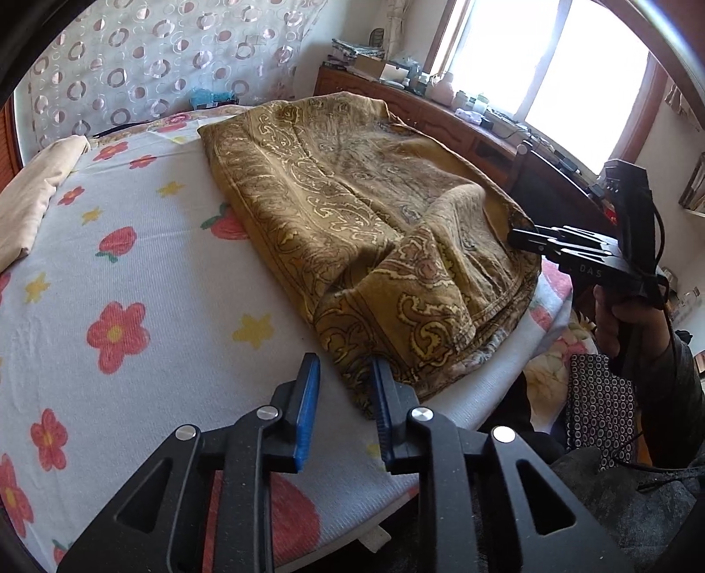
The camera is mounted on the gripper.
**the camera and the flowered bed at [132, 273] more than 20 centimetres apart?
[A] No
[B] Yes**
A

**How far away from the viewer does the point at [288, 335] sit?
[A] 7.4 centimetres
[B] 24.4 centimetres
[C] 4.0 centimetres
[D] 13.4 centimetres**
D

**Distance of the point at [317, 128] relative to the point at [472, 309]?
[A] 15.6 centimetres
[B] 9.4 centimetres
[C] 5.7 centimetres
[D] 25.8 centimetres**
D

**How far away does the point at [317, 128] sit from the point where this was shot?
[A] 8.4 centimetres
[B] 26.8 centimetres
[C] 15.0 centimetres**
B

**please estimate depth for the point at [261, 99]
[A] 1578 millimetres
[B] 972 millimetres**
A

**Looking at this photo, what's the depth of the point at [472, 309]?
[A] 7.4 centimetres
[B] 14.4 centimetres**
B

